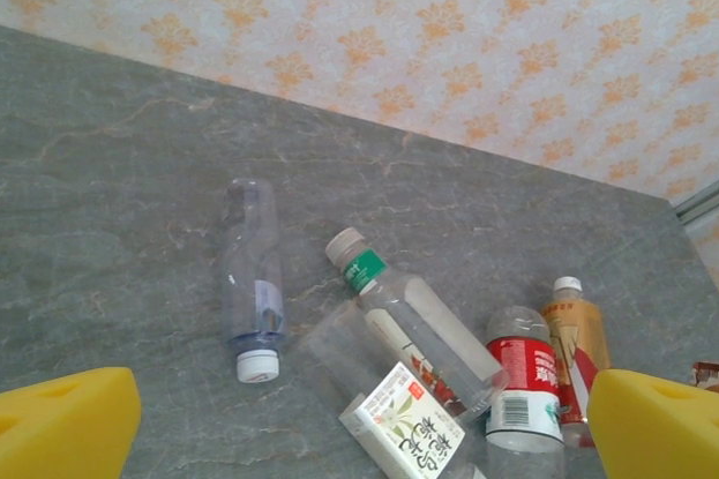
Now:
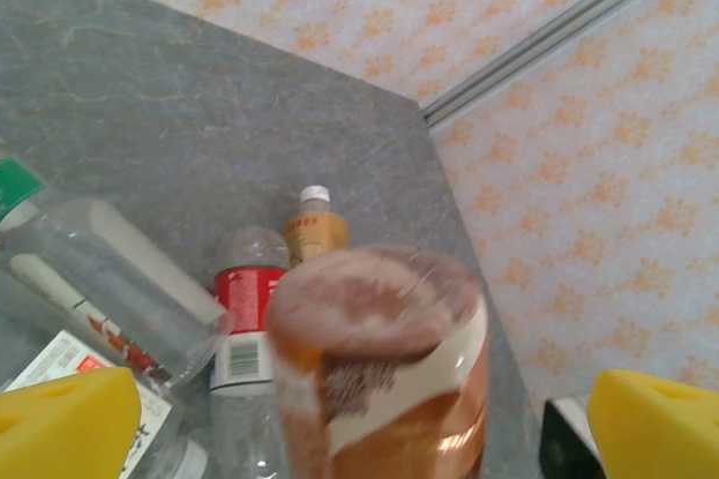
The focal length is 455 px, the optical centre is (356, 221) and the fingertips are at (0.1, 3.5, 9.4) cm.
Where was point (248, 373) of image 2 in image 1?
[520, 423]
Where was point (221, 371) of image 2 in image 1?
[496, 418]
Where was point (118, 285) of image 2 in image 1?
[431, 336]
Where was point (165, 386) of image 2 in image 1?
[460, 417]
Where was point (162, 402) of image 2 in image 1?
[458, 428]
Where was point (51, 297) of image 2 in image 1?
[389, 339]
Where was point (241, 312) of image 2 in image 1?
[512, 373]
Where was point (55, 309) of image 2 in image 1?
[391, 349]
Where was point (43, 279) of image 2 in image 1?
[386, 327]
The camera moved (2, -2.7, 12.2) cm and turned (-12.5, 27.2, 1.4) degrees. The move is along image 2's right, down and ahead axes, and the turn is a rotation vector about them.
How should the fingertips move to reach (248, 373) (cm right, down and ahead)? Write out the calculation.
Same point in image 1: (520, 423)
Lens distortion: small
With the camera's turn undone = (520, 423) rotated by (12.5, -27.2, -1.4) degrees = (296, 304)
Parallax in y = 304 − 373 = -69 px
Pixels from centre = 304 − 221 = 83 px
Depth = (focal length × move down − pixels from centre × move ahead) ÷ parallax = (455 × (-2.7) − 83 × 12.2) ÷ (-69) = (-1228.5 − 1012.6) ÷ (-69) = -2241.1 ÷ (-69) = 32.5 cm
Right of the camera = (x − centre x) × depth ÷ focal length = (248 − 356) × 32.5 ÷ 455 = -7.7 cm
Down from the camera = (y − centre y) × depth ÷ focal length = (373 − 221) × 32.5 ÷ 455 = 10.9 cm
From the fingertips = (right, down, depth) − fingertips = (-7.7, 10.9, 32.5) − (0.1, 3.5, 9.4) = (-7.8, 7.4, 23.1) cm
Would closing now pinch that exact spot? no
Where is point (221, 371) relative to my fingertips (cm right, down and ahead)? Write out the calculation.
Same point in image 1: (496, 418)
Lens distortion: small
With the camera's turn undone = (496, 418) rotated by (12.5, -27.2, -1.4) degrees = (276, 303)
Parallax in y = 303 − 371 = -68 px
Pixels from centre = 303 − 221 = 82 px
Depth = (focal length × move down − pixels from centre × move ahead) ÷ parallax = (455 × (-2.7) − 82 × 12.2) ÷ (-68) = (-1228.5 − 1000.4) ÷ (-68) = -2228.9 ÷ (-68) = 32.8 cm
Right of the camera = (x − centre x) × depth ÷ focal length = (221 − 356) × 32.8 ÷ 455 = -9.7 cm
Down from the camera = (y − centre y) × depth ÷ focal length = (371 − 221) × 32.8 ÷ 455 = 10.8 cm
From the fingertips = (right, down, depth) − fingertips = (-9.7, 10.8, 32.8) − (0.1, 3.5, 9.4) = (-9.8, 7.3, 23.4) cm
Would closing now pinch that exact spot? no
